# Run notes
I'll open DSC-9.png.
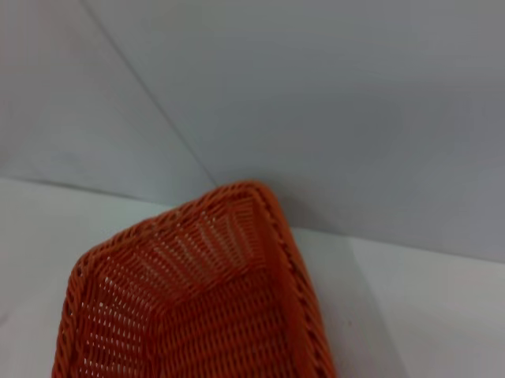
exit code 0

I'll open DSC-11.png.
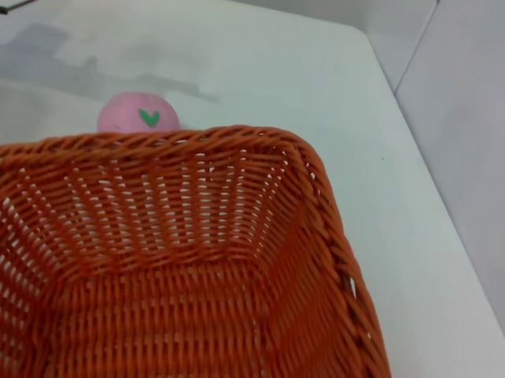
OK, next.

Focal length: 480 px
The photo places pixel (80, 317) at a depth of 33.6 cm.
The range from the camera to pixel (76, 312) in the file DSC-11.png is 33.9 cm.
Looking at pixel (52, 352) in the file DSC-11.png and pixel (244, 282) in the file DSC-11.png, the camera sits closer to pixel (52, 352) in the file DSC-11.png.
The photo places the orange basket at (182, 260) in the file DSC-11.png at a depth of 38.0 cm.
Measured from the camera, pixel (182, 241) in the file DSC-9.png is 45.4 cm away.
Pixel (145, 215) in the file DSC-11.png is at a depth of 34.8 cm.
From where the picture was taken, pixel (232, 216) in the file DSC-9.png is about 44.5 cm away.
